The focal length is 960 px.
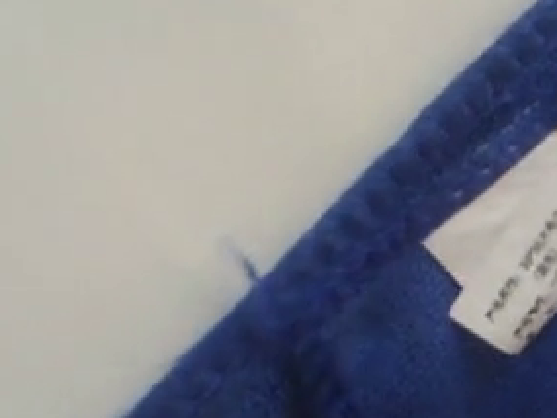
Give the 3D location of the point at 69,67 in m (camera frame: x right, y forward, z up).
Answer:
(-0.024, 0.115, 0.016)

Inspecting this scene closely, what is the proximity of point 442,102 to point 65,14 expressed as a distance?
0.05m

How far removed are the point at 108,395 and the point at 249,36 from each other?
1.86 inches

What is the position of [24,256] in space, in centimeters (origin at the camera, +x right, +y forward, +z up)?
(-2.9, 11.5, -0.6)

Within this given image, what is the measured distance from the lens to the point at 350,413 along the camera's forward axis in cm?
11.8

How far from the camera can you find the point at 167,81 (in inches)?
4.65

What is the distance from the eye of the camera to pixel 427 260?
0.12m

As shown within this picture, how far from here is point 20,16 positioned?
0.375ft

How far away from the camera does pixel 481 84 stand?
0.404 feet

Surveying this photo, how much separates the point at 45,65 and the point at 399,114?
0.04 m

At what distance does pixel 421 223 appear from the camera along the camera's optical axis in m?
0.12

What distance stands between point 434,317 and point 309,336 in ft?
0.06

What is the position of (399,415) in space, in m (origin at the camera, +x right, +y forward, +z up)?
(0.015, 0.120, -0.026)

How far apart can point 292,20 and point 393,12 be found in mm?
14

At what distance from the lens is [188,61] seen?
11.9cm

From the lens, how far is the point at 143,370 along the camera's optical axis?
119 mm

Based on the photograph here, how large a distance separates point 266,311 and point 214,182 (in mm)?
17

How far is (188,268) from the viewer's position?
0.12 meters
